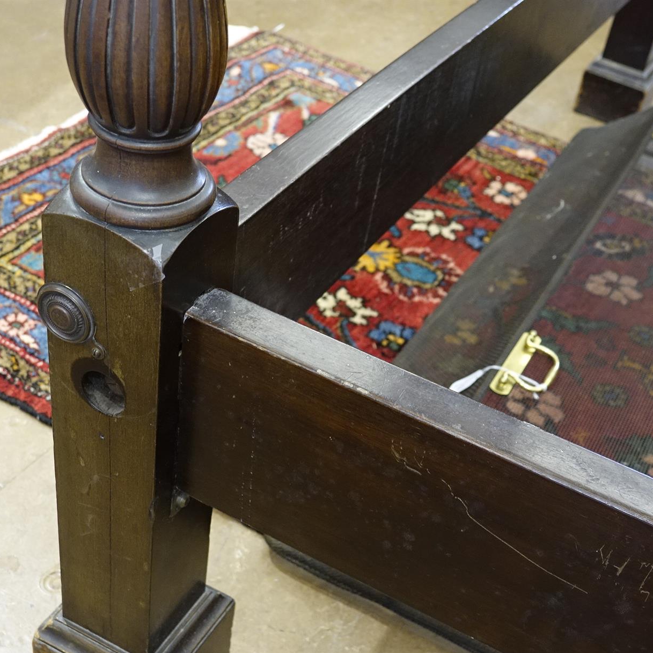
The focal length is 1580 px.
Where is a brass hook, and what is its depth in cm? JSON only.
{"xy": [520, 365], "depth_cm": 133.4}
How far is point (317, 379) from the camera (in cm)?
92.9
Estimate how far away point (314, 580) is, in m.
1.291
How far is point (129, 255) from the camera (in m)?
0.890
